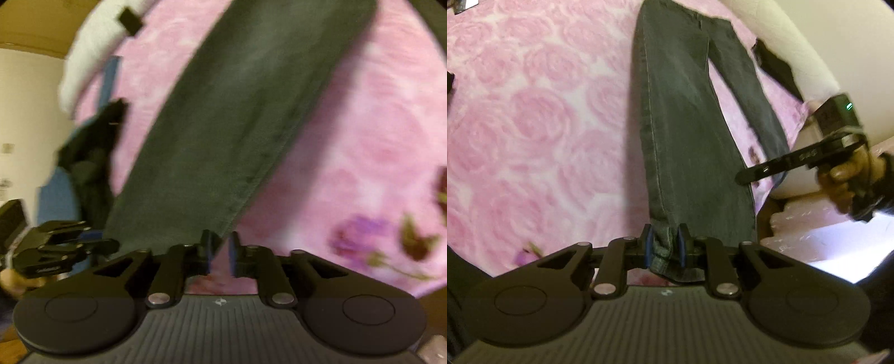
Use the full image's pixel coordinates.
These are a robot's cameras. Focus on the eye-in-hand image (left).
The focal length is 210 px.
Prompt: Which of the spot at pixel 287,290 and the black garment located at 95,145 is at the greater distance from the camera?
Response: Of the spot at pixel 287,290 and the black garment located at 95,145, the more remote from the camera is the black garment located at 95,145.

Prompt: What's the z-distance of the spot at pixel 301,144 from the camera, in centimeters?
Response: The spot at pixel 301,144 sits 20.2 centimeters from the camera.

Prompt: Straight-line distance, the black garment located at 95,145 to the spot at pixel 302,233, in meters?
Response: A string stretched from the black garment located at 95,145 to the spot at pixel 302,233 would measure 0.466 meters.

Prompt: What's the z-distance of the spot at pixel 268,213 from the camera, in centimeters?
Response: The spot at pixel 268,213 has a depth from the camera of 22.3 centimeters.

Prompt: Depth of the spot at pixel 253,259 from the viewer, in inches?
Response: In camera coordinates, the spot at pixel 253,259 has a depth of 3.6 inches.

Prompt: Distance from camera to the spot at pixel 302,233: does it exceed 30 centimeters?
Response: no

